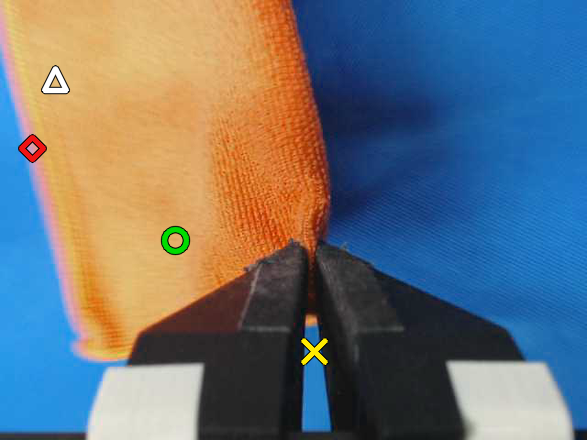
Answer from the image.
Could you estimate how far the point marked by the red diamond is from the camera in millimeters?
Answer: Approx. 238 millimeters.
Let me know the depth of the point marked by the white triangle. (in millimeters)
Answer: Approx. 209 millimeters.
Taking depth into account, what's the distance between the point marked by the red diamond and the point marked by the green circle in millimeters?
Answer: Approx. 80 millimeters.
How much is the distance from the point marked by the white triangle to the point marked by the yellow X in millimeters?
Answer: Approx. 135 millimeters.
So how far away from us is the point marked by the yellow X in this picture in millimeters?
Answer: Approx. 222 millimeters.
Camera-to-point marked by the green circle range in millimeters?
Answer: Approx. 205 millimeters.
